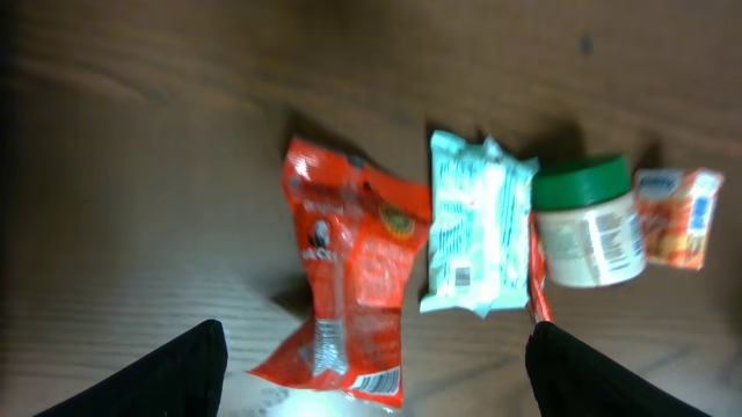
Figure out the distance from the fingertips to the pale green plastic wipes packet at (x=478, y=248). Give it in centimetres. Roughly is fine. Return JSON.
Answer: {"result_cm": 19}
